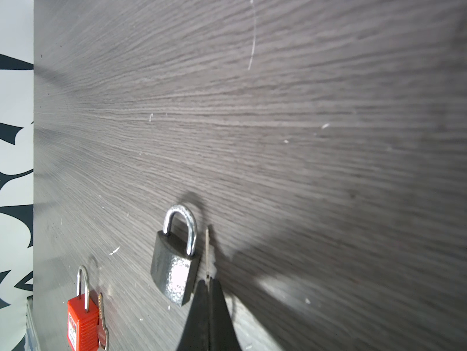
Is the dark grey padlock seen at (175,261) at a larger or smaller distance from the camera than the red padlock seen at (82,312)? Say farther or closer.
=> closer
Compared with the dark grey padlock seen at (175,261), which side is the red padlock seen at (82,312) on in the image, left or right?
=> left
